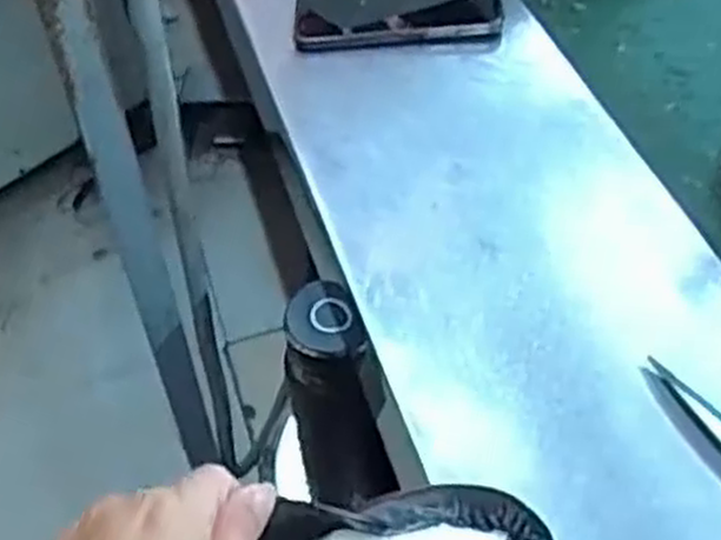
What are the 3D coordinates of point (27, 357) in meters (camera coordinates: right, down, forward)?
(-0.567, 0.148, 1.598)

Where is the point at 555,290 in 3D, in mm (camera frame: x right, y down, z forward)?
(124, 13, 601)

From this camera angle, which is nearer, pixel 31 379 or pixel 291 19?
pixel 291 19

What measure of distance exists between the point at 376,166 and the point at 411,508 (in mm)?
340

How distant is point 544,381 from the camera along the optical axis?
0.556 metres

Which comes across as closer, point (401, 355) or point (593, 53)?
point (401, 355)

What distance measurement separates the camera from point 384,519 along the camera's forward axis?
0.374m

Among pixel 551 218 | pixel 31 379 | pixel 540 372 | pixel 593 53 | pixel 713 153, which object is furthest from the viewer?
pixel 31 379

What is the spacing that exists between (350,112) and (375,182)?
8.6 cm

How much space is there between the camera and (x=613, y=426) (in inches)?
20.99

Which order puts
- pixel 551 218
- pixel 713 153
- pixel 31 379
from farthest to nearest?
pixel 31 379
pixel 713 153
pixel 551 218

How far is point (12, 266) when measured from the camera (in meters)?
1.643

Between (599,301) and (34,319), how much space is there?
1.250 meters

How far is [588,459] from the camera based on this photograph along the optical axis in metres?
0.521

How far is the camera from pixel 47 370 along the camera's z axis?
1.615 metres

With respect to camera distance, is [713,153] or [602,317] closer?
[602,317]

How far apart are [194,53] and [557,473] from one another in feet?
4.671

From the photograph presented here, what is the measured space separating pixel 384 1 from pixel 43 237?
3.481 ft

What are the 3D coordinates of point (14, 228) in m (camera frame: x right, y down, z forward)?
(-0.614, -0.073, 1.661)

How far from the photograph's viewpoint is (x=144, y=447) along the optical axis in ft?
5.482

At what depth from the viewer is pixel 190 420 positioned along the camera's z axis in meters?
0.830

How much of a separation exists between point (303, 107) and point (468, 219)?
0.166 meters

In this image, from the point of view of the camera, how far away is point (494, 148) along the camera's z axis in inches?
27.23
